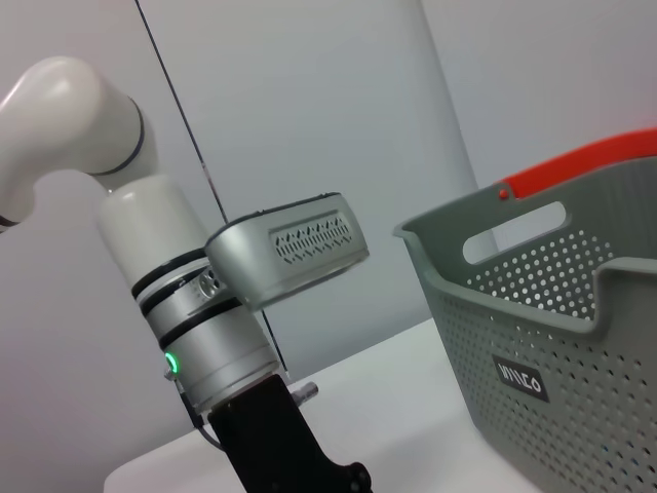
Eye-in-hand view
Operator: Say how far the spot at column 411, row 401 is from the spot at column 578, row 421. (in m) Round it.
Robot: They're about 0.31 meters apart.
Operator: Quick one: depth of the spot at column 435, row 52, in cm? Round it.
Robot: It's roughly 84 centimeters from the lens.
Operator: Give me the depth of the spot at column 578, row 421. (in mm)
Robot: The spot at column 578, row 421 sits about 348 millimeters away.
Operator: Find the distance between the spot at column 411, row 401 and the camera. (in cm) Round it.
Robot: Approximately 64 centimeters.
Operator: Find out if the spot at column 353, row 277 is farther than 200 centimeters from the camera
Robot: no
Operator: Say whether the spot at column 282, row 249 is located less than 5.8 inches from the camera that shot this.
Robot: no
